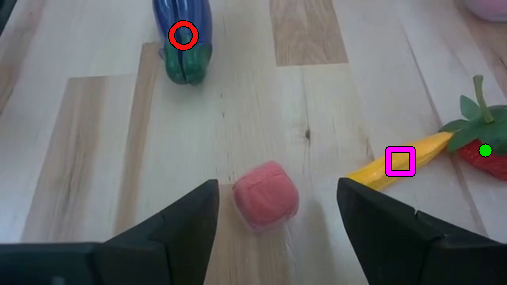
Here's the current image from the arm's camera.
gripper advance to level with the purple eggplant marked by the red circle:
0.052 meters
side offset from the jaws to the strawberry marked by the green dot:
right: 0.095 meters
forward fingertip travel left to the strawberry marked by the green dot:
0.013 meters
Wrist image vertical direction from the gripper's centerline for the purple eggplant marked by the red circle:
up
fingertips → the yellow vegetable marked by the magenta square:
0.063 meters
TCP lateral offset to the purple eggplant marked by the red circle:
left: 0.049 meters
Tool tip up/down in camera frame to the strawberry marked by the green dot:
up
